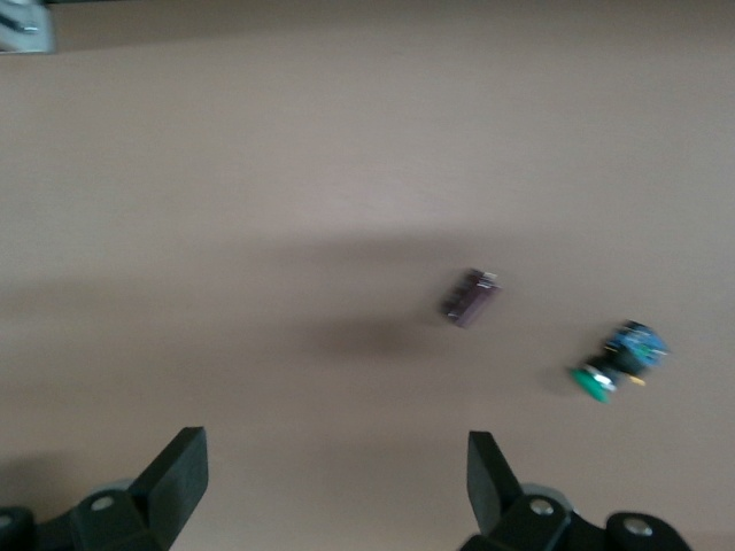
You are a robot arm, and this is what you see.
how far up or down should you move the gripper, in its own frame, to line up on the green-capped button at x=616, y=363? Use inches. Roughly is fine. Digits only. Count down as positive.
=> 2
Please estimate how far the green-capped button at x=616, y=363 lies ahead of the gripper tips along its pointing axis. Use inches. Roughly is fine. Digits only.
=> 9
